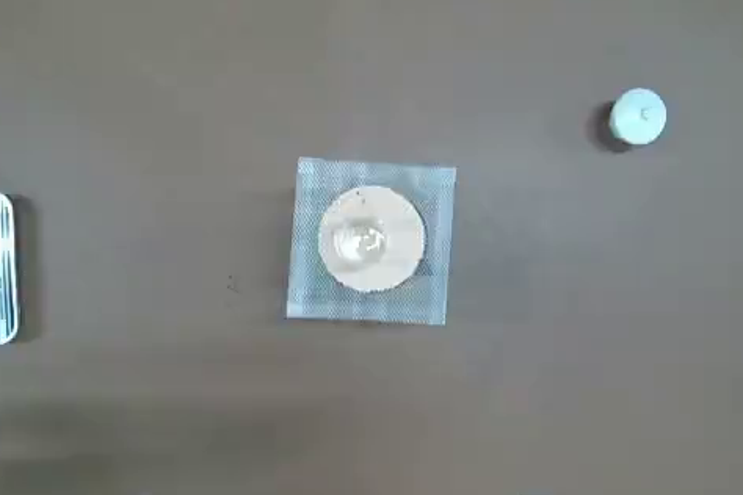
### Can the hand, opened 0.1m, get around the white-capped little bottle at pixel (638, 116)? Write 1 for yes and 0 for no.
1

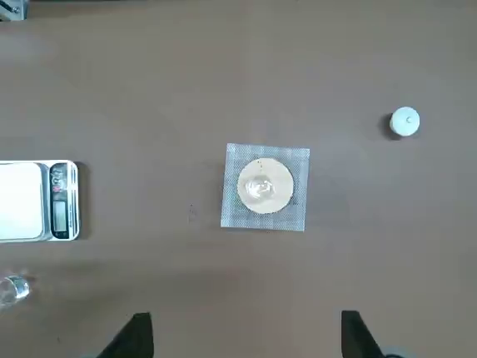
### Can the hand, opened 0.03m, get around the white-capped bottle at pixel (404, 121)? Write 1 for yes and 0 for no.
0

